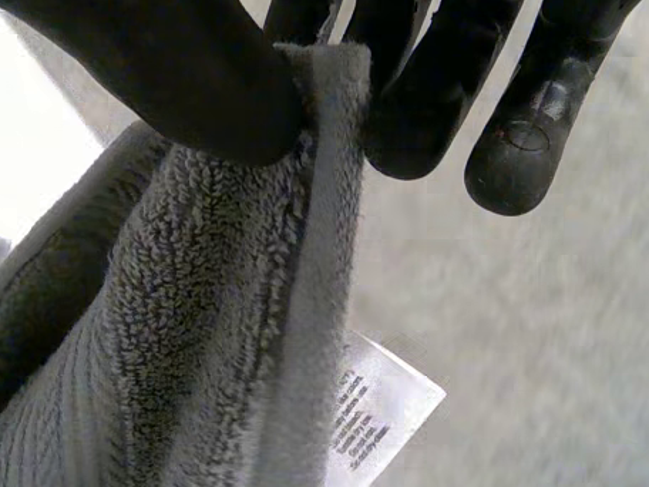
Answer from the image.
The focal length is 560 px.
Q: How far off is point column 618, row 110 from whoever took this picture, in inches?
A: About 24.8 in
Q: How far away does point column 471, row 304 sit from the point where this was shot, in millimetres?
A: About 699 mm
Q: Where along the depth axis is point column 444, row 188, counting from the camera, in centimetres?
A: About 69.1 cm
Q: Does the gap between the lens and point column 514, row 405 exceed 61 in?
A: No
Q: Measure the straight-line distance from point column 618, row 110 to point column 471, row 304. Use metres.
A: About 0.284 m
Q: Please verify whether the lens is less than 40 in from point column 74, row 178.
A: Yes
